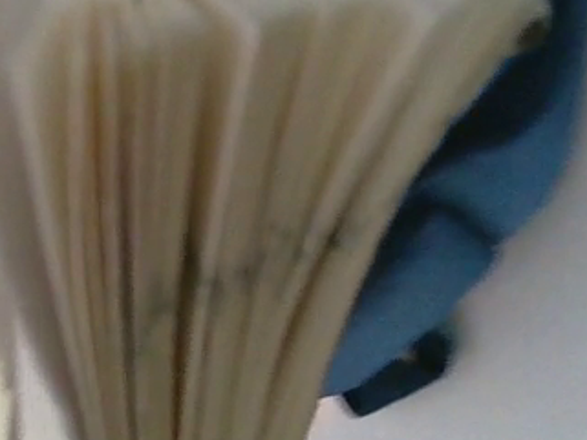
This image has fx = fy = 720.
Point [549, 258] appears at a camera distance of 28.4 cm.
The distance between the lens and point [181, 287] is 5.1 cm.
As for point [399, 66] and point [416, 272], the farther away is point [416, 272].
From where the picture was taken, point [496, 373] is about 30.3 cm away.
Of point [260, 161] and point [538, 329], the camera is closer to point [260, 161].
